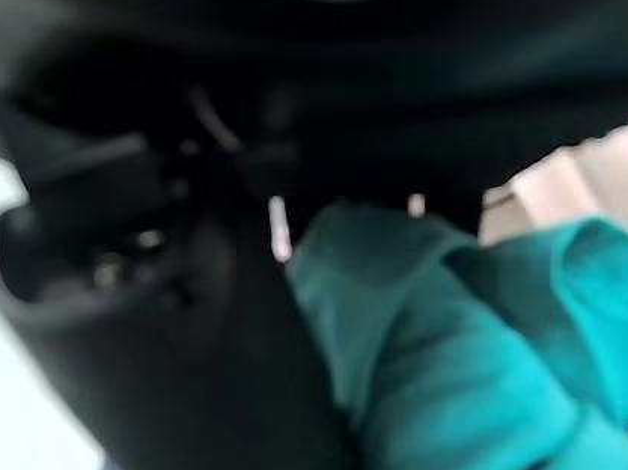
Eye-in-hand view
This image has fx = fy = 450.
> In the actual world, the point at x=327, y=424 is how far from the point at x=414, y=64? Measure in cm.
5.0 centimeters
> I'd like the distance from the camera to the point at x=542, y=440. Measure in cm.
5.7 centimeters
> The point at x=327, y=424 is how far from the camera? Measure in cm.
6.6 centimeters
